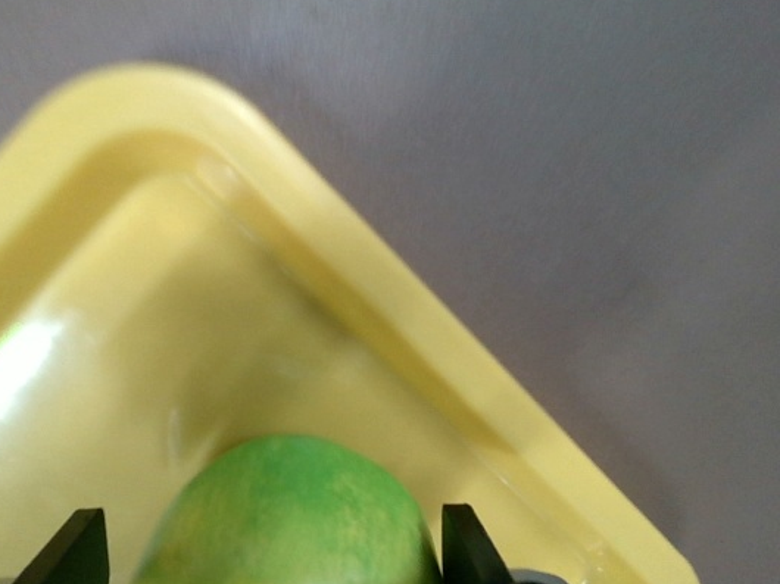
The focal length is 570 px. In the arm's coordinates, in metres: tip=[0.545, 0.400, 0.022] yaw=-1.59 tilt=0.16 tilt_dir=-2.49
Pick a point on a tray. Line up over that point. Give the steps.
Tray: pixel (147, 292)
Going straight down, the gripper lands at: (275, 516)
Offset right in the image ≈ -0.034 m
Offset up in the image ≈ 0.062 m
Image right, in the arm's axes = (cos(yaw), sin(yaw)) = (cos(-1.59), sin(-1.59)) = (-0.019, -1.000)
Image up, in the arm's axes = (-sin(yaw), cos(yaw)) = (1.000, -0.019)
Move = offset right × image right + offset up × image up = -0.034 × (-0.019, -1.000) + 0.062 × (1.000, -0.019) = (0.063, 0.033) m
New position = tip + move = (0.545, 0.400) + (0.063, 0.033) = (0.608, 0.433) m
Length of the move = √(0.063² + 0.033²) = 0.071 m
Lined up already (within 0.02 m)? 0.071 ≥ 0.02, so no
